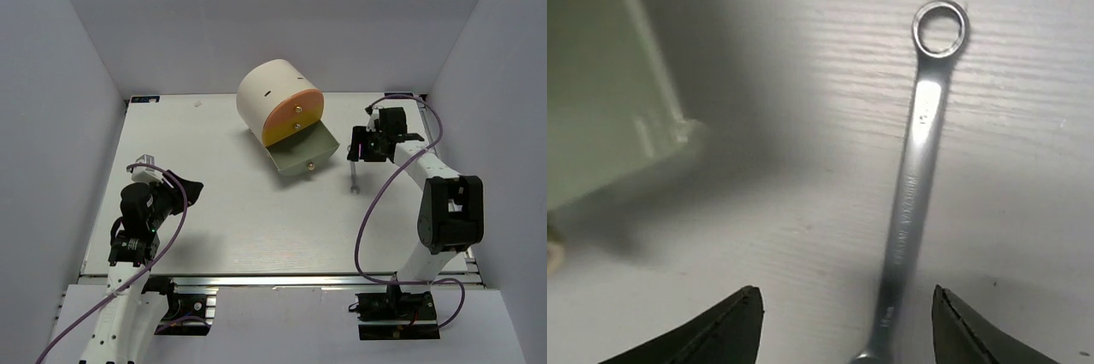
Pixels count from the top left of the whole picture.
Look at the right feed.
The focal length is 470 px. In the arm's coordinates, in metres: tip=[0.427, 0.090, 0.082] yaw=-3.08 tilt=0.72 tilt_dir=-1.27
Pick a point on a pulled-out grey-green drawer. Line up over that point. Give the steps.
Pulled-out grey-green drawer: pixel (564, 107)
Where the gripper would land: (884, 251)
Error right in the image: about -0.169 m
Error up in the image: about 0.068 m
Image right, in the arm's axes = (cos(yaw), sin(yaw)) = (cos(-3.08), sin(-3.08)) = (-0.998, -0.062)
Image up, in the arm's axes = (-sin(yaw), cos(yaw)) = (0.062, -0.998)
Move = error right * image right + error up * image up = -0.169 * (-0.998, -0.062) + 0.068 * (0.062, -0.998) = (0.173, -0.057) m
Target = tip + move = (0.427, 0.090) + (0.173, -0.057) = (0.600, 0.033) m
Length of the move = sqrt(0.173^2 + (-0.057)^2) = 0.182 m
Lined up before the move (within 0.02 m)? 0.182 >= 0.02, so no
